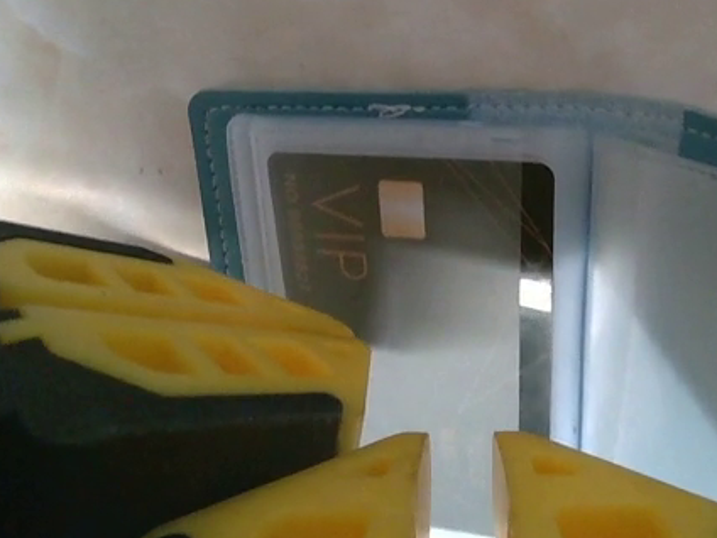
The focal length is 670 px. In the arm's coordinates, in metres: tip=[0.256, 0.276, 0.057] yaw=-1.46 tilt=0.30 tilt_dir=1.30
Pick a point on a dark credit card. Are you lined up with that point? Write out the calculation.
Dark credit card: pixel (406, 256)
Spot straight below the gripper: (513, 336)
Error right in the picture ~ -0.021 m
Error up in the picture ~ 0.014 m
Picture right, in the arm's axes = (cos(yaw), sin(yaw)) = (cos(-1.46), sin(-1.46)) = (0.111, -0.994)
Picture up, in the arm's axes = (-sin(yaw), cos(yaw)) = (0.994, 0.111)
Move = error right * picture right + error up * picture up = -0.021 * (0.111, -0.994) + 0.014 * (0.994, 0.111) = (0.012, 0.022) m
Goal = tip + move = (0.256, 0.276) + (0.012, 0.022) = (0.268, 0.298) m
Length of the move = sqrt(0.012**2 + 0.022**2) = 0.025 m
Lined up (within 0.02 m)? 0.025 >= 0.02, so no
